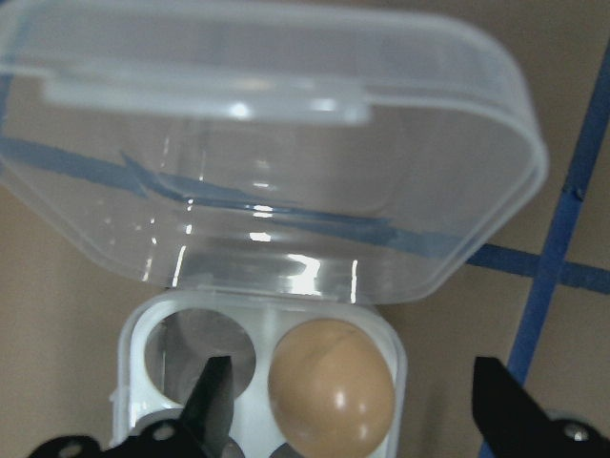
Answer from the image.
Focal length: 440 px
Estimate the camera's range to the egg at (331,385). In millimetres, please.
Estimated at 130 millimetres.

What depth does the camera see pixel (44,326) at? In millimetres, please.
Roughly 189 millimetres.

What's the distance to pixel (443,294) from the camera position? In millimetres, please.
Around 186 millimetres.

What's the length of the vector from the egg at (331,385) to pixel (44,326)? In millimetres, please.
It's about 134 millimetres.

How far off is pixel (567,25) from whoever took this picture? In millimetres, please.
I'd estimate 169 millimetres.

